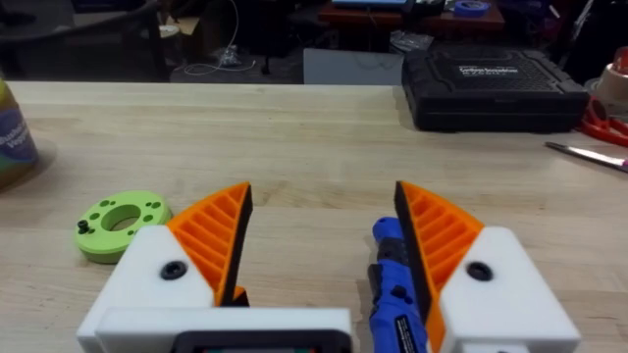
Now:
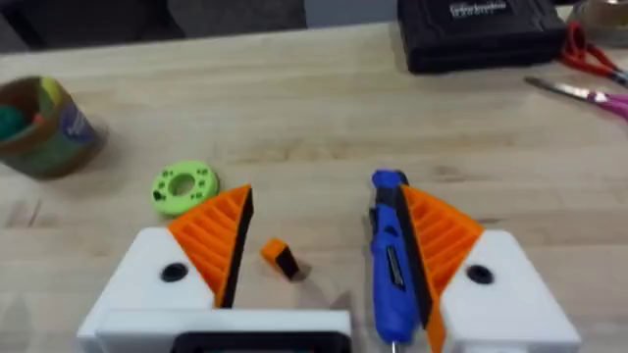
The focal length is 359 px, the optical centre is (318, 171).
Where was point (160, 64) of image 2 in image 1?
[139, 100]
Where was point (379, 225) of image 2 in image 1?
[383, 287]
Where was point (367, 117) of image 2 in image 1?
[367, 166]
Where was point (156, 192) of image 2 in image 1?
[84, 224]
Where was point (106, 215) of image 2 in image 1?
[7, 250]
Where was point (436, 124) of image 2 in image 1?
[449, 179]
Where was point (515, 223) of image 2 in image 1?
[568, 303]
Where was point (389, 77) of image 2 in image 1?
[392, 132]
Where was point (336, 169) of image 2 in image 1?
[326, 218]
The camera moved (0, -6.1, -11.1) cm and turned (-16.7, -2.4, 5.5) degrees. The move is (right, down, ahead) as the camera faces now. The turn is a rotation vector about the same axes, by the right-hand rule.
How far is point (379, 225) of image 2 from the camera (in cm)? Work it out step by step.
Same point in image 1: (383, 287)
Lens distortion: small
Without the rotation = (383, 287) rotated by (16.7, 2.4, -5.5) degrees = (401, 172)
Shift in y = 172 - 225 = -53 px
Pixels from centre = 172 - 171 = 1 px
Depth = (focal length * move down - pixels from centre * move ahead) / shift = (359 * (-6.1) - 1 * (-11.1)) / (-53) = (-2189.9 - (-11.1)) / (-53) = -2178.8 / (-53) = 41.1 cm
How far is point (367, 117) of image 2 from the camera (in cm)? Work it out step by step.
Same point in image 1: (367, 166)
Lens distortion: small
Without the rotation = (367, 166) rotated by (16.7, 2.4, -5.5) degrees = (379, 52)
Shift in y = 52 - 117 = -65 px
Pixels from centre = 52 - 171 = -119 px
Depth = (focal length * move down - pixels from centre * move ahead) / shift = (359 * (-6.1) - (-119) * (-11.1)) / (-65) = (-2189.9 - 1320.9) / (-65) = -3510.8 / (-65) = 54.0 cm
